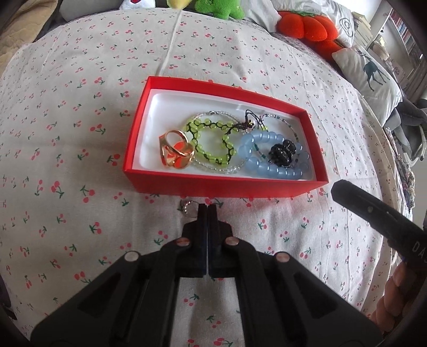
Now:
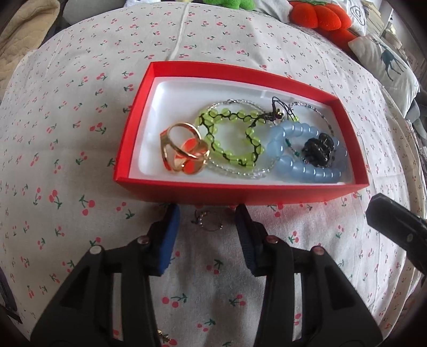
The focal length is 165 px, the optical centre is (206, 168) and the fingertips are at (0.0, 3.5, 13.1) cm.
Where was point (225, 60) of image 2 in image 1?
[209, 73]
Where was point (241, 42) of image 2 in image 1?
[226, 54]
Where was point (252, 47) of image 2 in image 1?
[235, 60]
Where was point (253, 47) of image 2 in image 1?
[236, 60]
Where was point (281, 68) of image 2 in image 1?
[260, 80]
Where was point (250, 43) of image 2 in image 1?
[234, 56]
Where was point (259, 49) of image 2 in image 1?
[241, 62]
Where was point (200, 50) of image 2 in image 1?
[188, 61]
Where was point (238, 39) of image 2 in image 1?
[223, 51]
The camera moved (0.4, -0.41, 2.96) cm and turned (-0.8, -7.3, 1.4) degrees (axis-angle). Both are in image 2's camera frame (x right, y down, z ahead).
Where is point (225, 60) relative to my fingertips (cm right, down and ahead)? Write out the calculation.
Same point in image 1: (209, 73)
Lens distortion: too large to triangulate
Estimated depth ≈ 17.7 cm
Right of the camera ≈ 2.4 cm
Down from the camera ≈ -13.7 cm
Offset = (right, down, depth) − fingertips = (2.4, -13.7, 17.7) − (0.0, 3.5, 13.1) = (2.4, -17.2, 4.6) cm
Between the fingers? no
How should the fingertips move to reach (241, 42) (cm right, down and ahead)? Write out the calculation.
Same point in image 1: (226, 54)
Lens distortion: too large to triangulate
Estimated depth ≈ 20.1 cm
Right of the camera ≈ 5.6 cm
Down from the camera ≈ -20.0 cm
Offset = (right, down, depth) − fingertips = (5.6, -20.0, 20.1) − (0.0, 3.5, 13.1) = (5.6, -23.5, 7.0) cm
Between the fingers? no
